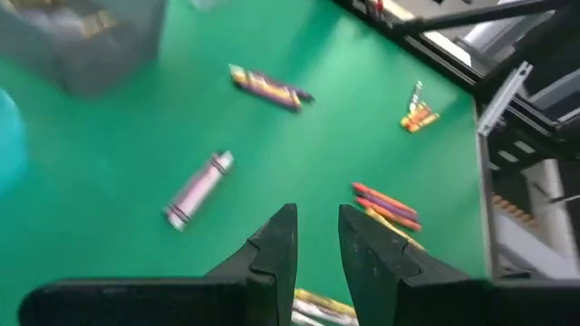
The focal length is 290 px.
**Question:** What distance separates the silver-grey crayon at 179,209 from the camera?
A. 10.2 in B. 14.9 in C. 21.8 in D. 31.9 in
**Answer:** A. 10.2 in

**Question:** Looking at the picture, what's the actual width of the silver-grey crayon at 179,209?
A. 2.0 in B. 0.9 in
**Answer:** B. 0.9 in

